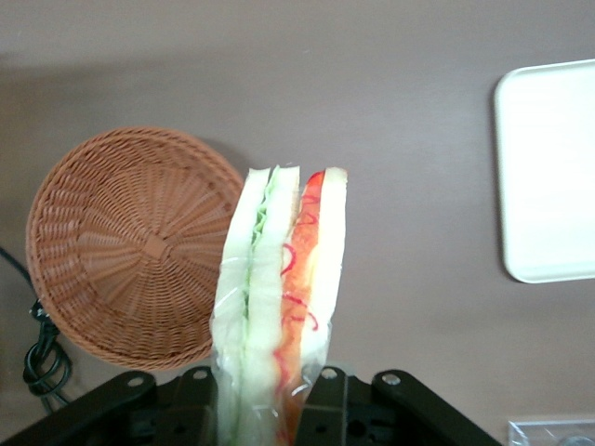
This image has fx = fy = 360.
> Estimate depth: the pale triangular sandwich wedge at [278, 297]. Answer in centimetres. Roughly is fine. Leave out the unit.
13
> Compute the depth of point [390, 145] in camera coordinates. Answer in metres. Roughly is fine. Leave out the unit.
0.46
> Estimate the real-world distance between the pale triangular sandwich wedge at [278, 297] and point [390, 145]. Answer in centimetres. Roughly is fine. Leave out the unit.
37
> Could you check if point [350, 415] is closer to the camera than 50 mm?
no
